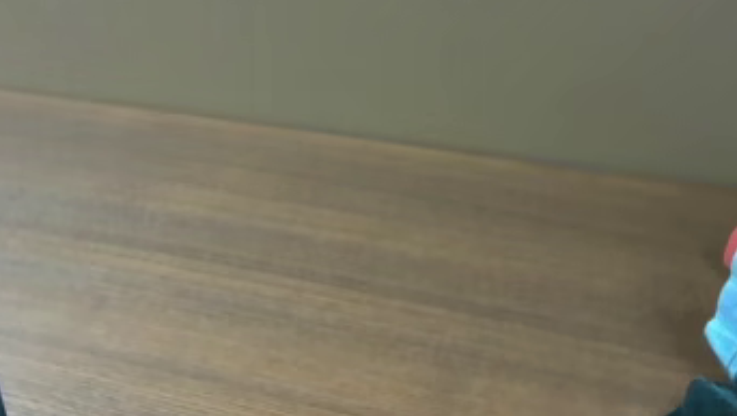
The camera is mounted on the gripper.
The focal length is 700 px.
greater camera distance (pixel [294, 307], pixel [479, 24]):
pixel [479, 24]
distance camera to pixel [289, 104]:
65.2 cm
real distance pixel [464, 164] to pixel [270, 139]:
17.6 cm
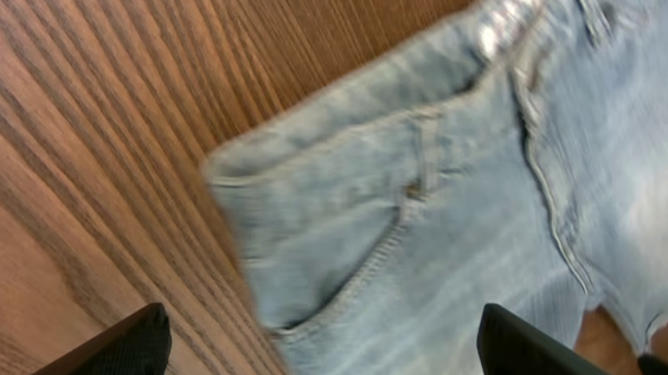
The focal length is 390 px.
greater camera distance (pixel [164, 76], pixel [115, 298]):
pixel [115, 298]
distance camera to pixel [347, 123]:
19.3 cm
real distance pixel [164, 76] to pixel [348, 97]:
8.3 cm
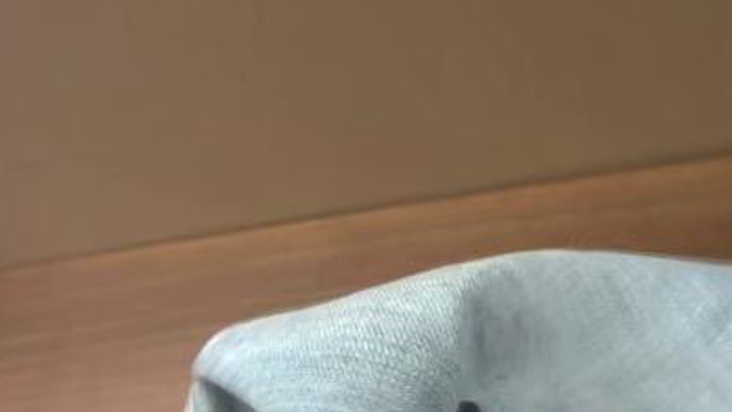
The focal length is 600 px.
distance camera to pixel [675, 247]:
36.0 cm
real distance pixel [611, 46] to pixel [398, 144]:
16.5 cm
